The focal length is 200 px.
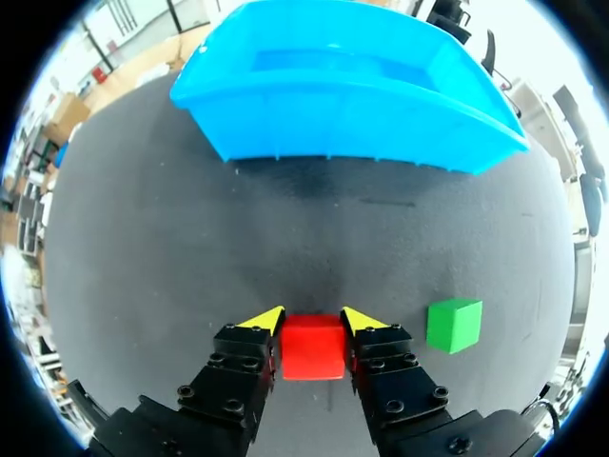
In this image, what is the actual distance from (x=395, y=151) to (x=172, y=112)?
202 mm

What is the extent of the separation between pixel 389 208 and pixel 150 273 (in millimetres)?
175

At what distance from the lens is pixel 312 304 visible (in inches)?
4.48

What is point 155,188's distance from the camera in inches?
4.63

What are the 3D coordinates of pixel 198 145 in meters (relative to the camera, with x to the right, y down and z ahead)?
(-0.089, -0.068, 0.127)

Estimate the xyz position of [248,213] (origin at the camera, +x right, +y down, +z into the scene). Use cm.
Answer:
(-4.0, -1.2, 12.0)

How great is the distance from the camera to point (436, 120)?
0.263ft

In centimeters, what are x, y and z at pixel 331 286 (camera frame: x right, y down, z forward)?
(1.1, 3.1, 11.6)

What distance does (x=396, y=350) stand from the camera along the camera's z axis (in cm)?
6.0

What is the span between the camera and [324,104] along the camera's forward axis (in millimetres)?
78

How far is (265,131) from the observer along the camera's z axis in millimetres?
98

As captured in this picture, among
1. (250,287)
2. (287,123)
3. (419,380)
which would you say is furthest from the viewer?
(250,287)

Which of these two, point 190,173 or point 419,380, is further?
point 190,173

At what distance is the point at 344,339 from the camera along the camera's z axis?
3.16 inches

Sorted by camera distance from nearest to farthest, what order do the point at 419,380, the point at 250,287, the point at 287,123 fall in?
the point at 419,380 → the point at 287,123 → the point at 250,287

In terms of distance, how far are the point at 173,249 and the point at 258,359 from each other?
0.097 meters

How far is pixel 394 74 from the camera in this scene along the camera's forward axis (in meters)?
0.153

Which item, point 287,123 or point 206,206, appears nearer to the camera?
point 287,123

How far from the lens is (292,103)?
7.6 cm

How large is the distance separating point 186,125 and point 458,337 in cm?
25.7

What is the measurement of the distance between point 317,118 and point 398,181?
0.246ft

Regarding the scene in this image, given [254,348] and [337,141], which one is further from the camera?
[337,141]

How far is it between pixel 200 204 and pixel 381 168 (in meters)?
0.128
